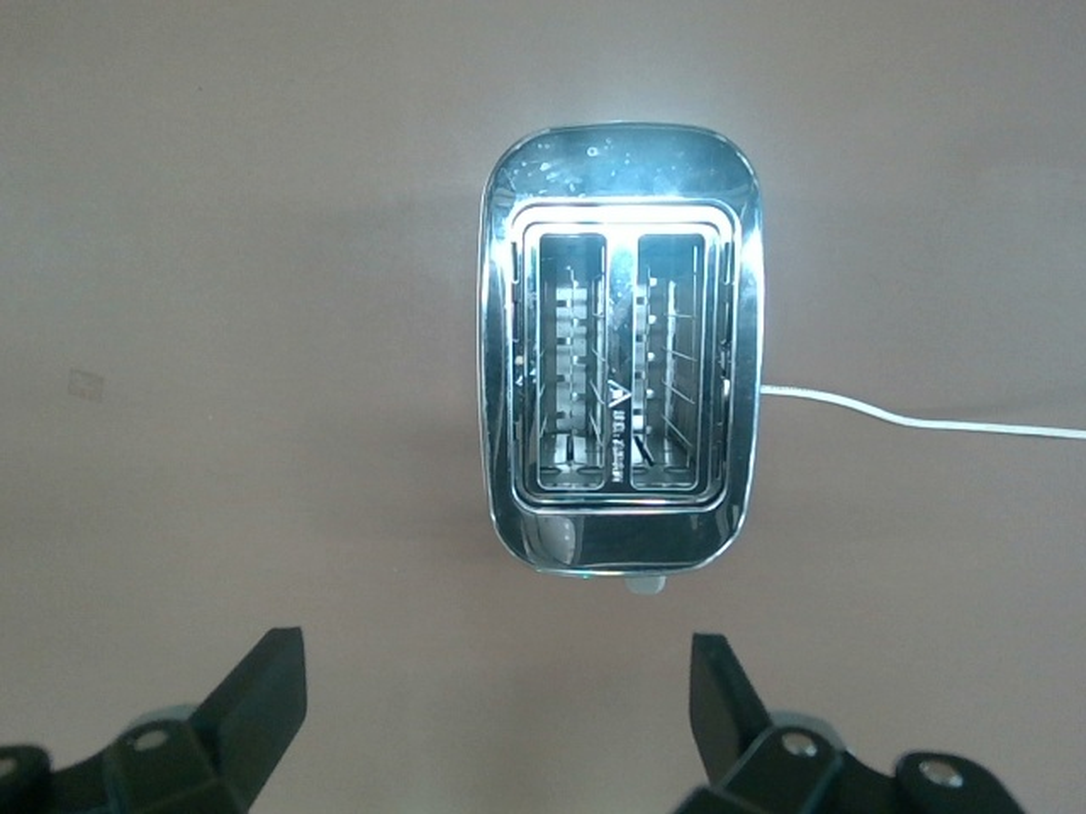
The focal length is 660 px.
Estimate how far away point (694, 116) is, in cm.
51.1
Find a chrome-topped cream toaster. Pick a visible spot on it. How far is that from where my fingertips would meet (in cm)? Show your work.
Where the fingertips would meet: pixel (504, 648), depth ≈ 16.4 cm
Chrome-topped cream toaster: pixel (618, 350), depth ≈ 36.5 cm
Ahead = object depth − fingertip depth = 36.5 − 16.4 = 20.1 cm
Right of the fingertips ≈ 5.0 cm
Down from the fingertips ≈ -9.3 cm
Straight-line distance = √(ahead² + right² + down²) = √(20.1² + 5.0² + (-9.3)²) = 22.7 cm
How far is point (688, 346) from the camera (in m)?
0.40
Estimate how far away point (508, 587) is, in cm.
57.3
